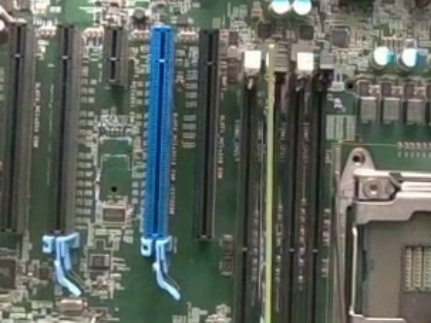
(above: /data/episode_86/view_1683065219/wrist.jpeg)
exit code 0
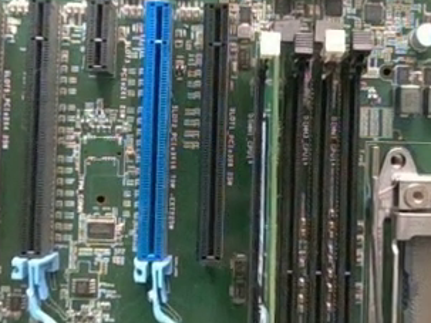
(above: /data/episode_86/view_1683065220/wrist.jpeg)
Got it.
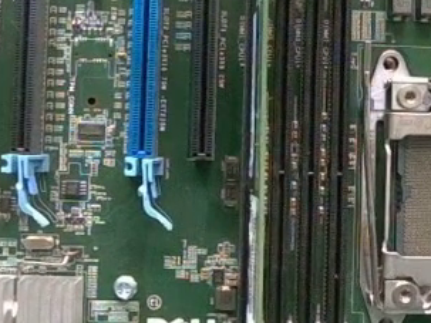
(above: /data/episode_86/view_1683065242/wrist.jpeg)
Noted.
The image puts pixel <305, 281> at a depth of 7.8 inches.
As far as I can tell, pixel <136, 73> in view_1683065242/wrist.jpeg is 7.6 inches from the camera.
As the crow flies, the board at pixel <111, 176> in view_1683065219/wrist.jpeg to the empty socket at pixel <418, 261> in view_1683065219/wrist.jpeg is 5.5 inches.
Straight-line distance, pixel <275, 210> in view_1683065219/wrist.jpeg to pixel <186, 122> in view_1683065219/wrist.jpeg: 2.1 inches.
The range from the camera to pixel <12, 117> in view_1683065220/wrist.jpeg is 8.0 inches.
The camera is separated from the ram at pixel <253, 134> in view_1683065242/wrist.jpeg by 7.7 inches.
